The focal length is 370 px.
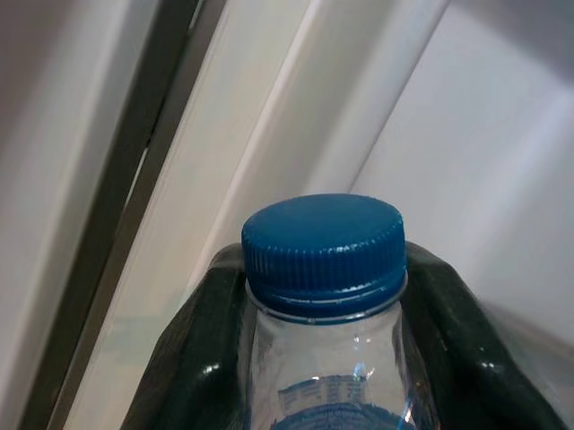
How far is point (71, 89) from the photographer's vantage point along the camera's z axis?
140mm

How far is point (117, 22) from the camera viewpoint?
13.4 centimetres

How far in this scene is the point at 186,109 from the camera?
4.82 inches

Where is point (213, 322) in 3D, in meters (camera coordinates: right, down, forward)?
(-0.013, 0.019, 0.063)

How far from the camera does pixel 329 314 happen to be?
2.46 inches

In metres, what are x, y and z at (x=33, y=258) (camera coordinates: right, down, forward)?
(-0.116, 0.019, 0.164)

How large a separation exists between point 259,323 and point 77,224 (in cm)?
12.0

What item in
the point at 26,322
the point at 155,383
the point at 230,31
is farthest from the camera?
the point at 26,322

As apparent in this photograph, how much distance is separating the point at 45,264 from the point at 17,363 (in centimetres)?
5.9

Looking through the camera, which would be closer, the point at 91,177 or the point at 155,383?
the point at 155,383

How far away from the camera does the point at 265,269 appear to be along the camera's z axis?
64 mm

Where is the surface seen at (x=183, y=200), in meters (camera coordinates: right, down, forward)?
(-0.036, -0.005, 0.124)

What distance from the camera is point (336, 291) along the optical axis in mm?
61

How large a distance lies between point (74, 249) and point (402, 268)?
144 mm

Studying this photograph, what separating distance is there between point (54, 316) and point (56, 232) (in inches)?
1.59

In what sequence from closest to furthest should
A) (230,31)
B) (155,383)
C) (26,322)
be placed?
(155,383)
(230,31)
(26,322)

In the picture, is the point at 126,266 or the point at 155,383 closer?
the point at 155,383

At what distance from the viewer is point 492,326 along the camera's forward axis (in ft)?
0.201

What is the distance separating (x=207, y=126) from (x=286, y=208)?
1.97 inches

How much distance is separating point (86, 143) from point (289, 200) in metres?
0.100

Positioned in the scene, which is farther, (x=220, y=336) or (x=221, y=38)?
(x=221, y=38)

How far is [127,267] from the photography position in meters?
0.139

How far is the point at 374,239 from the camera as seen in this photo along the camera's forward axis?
61 mm
